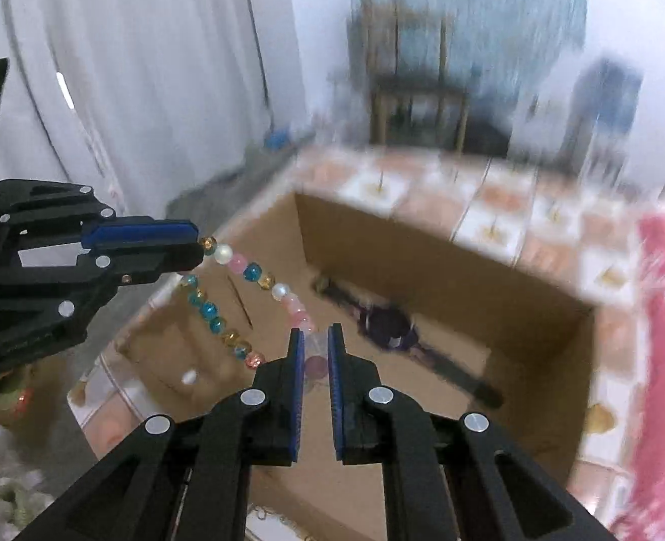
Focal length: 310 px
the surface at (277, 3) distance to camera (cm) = 106.2
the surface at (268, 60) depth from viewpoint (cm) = 135.0
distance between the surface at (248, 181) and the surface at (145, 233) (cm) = 137.3
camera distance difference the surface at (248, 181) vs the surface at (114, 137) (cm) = 48.9
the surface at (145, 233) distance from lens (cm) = 13.5
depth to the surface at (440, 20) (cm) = 101.5
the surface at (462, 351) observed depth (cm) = 29.7
